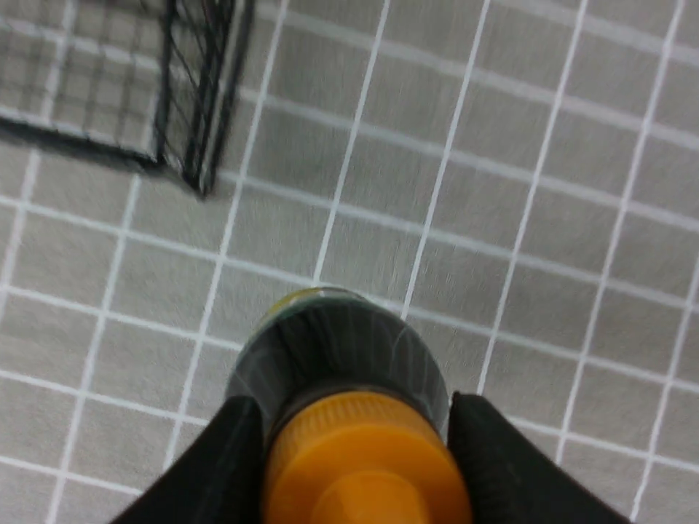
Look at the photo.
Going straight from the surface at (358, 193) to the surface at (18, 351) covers 19cm.
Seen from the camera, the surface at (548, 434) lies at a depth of 35cm.
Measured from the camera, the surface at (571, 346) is 36cm away.
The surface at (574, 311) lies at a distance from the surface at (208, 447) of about 30cm.
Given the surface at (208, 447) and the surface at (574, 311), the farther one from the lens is the surface at (574, 311).
